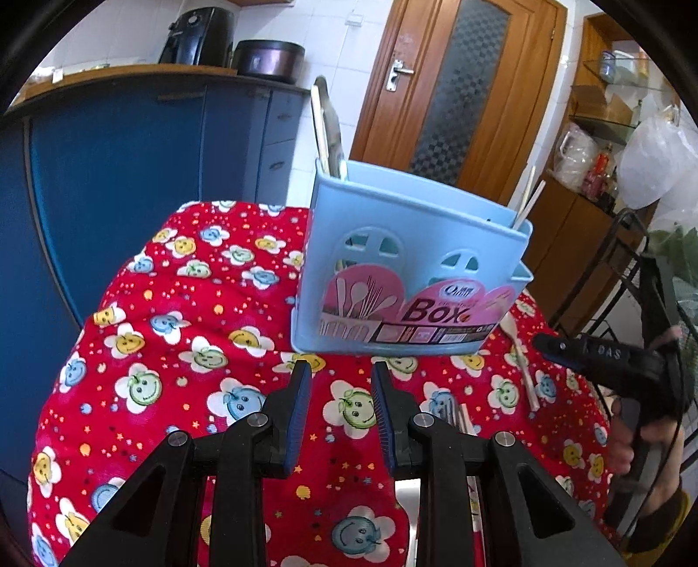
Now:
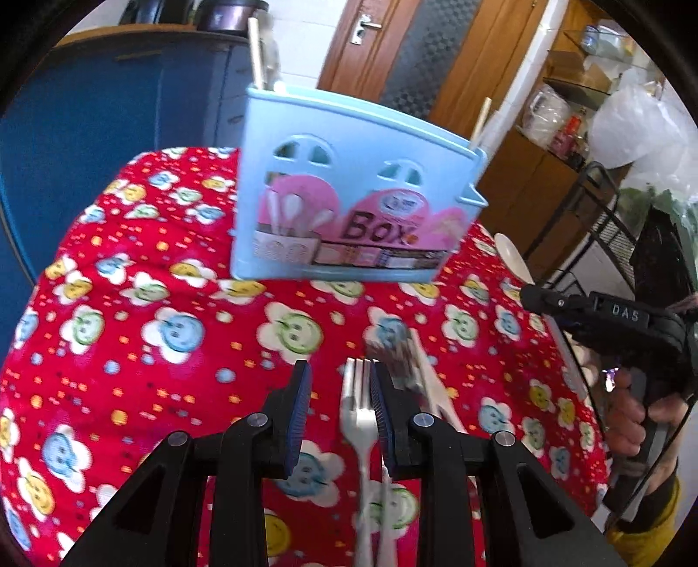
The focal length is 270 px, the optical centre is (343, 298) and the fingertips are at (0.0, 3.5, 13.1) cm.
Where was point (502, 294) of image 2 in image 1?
[542, 357]
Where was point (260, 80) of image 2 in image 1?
[326, 161]
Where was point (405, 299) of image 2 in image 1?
[455, 373]
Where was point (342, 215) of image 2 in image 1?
[405, 301]
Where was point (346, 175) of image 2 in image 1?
[411, 265]
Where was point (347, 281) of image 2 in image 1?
[403, 358]
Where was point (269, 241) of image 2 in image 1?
[334, 322]
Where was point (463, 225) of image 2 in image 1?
[511, 300]
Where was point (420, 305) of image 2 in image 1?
[468, 377]
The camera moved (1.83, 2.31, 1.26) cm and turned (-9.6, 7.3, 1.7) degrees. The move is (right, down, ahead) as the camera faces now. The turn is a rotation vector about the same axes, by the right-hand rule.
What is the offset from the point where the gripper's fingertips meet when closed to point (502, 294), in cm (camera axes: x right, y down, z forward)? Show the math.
Same point in image 1: (542, 357)
Lens distortion: too large to triangulate
Depth by eye ≈ 26.8 cm
Right of the camera ≈ 18.0 cm
Down from the camera ≈ -0.5 cm
From the fingertips = (right, down, depth) − fingertips = (18.0, -0.5, 26.8) − (0.0, 3.5, 13.1) = (18.0, -4.0, 13.7) cm
Between the fingers? no
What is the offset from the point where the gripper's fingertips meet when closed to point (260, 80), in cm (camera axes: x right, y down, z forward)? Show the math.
Same point in image 1: (326, 161)
Lens distortion: too large to triangulate
Depth by eye ≈ 12.0 cm
Right of the camera ≈ -5.2 cm
Down from the camera ≈ -13.5 cm
From the fingertips = (right, down, depth) − fingertips = (-5.2, -13.5, 12.0) − (0.0, 3.5, 13.1) = (-5.2, -17.0, -1.1) cm
Between the fingers? no
